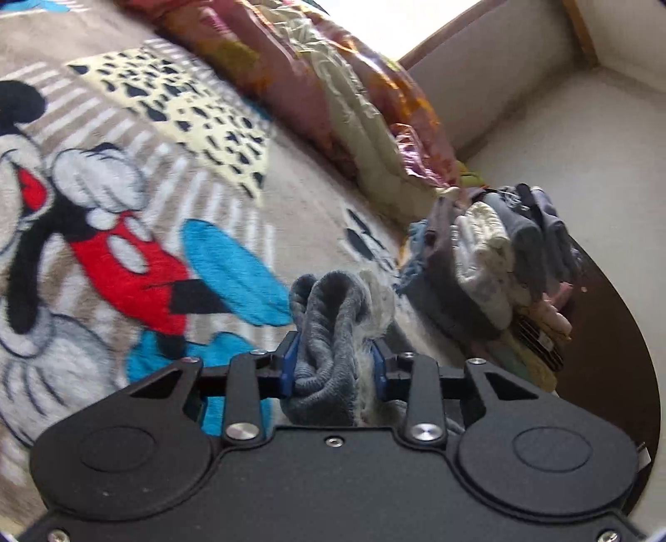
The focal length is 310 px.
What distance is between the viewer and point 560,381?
0.839 meters

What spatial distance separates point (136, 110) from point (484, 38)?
1.971 meters

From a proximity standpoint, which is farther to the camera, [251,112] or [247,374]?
[251,112]

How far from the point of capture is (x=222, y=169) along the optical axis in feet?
1.027

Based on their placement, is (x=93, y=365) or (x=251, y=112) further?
(x=251, y=112)

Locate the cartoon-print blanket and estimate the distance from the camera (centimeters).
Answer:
[104, 234], 15.1 centimeters

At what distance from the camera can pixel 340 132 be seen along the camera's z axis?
686 mm

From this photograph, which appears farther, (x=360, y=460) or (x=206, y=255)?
(x=206, y=255)

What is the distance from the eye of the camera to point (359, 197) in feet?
2.422

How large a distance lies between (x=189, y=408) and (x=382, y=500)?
0.055 metres

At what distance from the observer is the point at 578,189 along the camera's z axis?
1163 millimetres

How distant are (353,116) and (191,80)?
400mm

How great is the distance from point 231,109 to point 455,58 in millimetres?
1628

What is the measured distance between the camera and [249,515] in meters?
0.038

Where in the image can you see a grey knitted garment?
(329, 334)

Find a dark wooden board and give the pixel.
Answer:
(616, 334)

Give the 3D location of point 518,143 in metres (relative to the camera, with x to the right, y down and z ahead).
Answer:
(1.145, -0.778, 1.576)

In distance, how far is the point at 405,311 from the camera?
1.596 ft

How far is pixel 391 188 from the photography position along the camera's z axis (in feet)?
2.548

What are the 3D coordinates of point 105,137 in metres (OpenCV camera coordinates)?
(-0.191, -0.109, 0.189)
